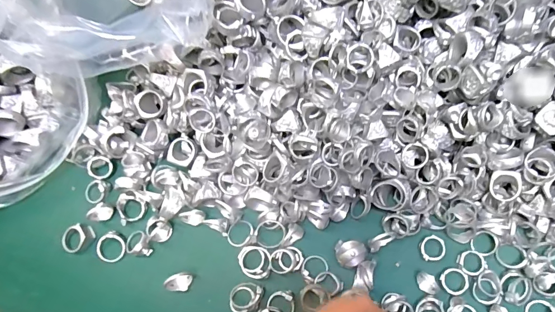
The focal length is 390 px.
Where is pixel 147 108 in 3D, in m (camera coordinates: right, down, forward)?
(-0.111, -0.041, 0.360)

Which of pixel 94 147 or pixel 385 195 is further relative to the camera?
pixel 94 147

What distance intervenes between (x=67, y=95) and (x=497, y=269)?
409mm

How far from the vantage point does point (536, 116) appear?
0.286 metres

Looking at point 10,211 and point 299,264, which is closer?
point 299,264

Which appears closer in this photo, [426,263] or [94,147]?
[426,263]

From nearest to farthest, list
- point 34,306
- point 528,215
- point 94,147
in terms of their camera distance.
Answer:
point 528,215
point 34,306
point 94,147

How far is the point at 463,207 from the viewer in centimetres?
31.6

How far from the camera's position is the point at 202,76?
33.4 centimetres

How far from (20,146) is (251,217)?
22.0 centimetres

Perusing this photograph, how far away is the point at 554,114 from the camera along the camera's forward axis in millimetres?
282

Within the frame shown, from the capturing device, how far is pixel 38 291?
1.124 feet

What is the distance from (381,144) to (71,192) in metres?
0.281

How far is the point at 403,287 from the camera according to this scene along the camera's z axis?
1.015ft

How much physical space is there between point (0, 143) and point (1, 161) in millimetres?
30

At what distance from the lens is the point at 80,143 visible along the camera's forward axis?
37.5 cm

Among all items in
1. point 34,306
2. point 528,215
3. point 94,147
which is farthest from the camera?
point 94,147

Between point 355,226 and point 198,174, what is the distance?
0.471ft

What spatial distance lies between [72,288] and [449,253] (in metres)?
0.319

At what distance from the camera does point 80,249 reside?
352 mm

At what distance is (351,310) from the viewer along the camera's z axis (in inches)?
9.24

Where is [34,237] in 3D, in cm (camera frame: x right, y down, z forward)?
(-20.6, 7.1, 35.8)

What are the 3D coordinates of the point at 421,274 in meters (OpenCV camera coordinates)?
(0.119, 0.098, 0.309)
